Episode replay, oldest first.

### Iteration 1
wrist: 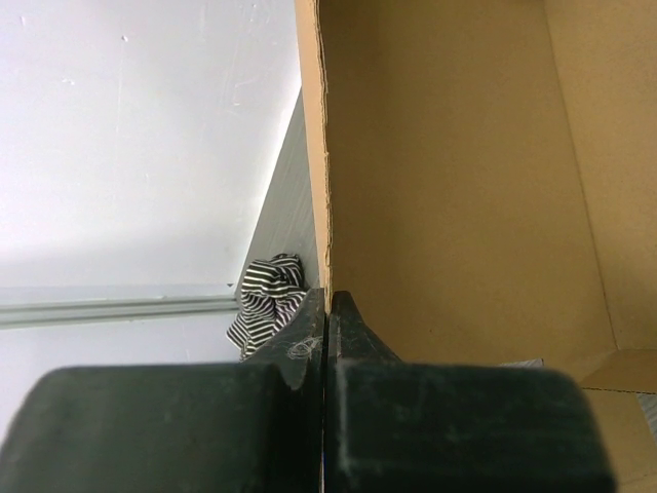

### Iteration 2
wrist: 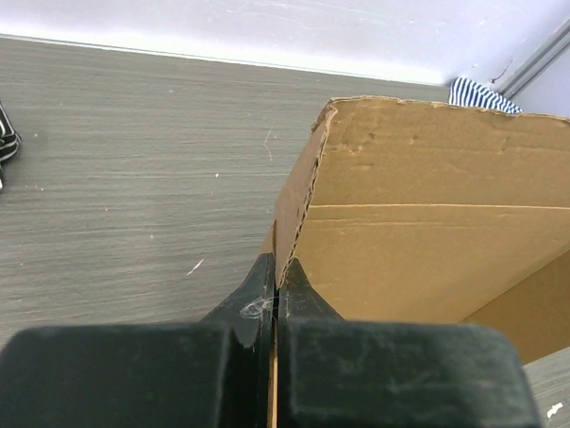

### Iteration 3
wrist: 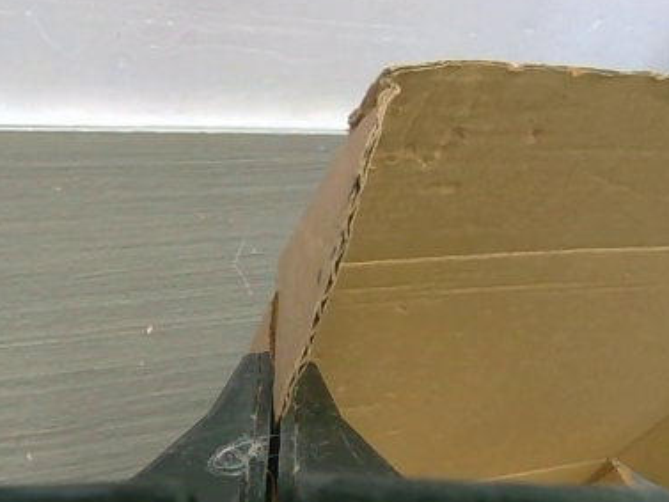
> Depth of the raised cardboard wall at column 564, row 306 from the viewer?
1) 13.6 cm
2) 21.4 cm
2
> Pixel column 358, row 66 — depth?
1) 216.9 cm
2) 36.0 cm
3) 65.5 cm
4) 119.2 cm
3
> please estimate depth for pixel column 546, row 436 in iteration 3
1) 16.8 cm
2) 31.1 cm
2
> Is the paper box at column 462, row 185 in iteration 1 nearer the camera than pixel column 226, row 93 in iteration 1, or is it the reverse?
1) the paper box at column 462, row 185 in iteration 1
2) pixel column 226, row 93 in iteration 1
1
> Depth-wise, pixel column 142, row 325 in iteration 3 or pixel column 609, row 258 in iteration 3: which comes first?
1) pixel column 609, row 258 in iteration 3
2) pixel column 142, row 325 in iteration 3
1
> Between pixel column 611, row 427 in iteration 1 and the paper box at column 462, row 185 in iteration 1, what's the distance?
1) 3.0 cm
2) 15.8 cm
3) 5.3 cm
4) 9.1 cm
2
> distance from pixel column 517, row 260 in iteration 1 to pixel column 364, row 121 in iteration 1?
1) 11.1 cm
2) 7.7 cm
1
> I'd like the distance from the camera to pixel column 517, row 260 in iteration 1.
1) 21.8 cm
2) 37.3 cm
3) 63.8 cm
1
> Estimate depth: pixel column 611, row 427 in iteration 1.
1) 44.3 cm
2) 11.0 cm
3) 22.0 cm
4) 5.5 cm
3
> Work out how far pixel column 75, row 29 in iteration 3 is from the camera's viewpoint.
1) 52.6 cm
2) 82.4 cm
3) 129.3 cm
1
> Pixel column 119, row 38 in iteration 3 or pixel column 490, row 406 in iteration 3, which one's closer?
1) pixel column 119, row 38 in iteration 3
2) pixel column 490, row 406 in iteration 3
2
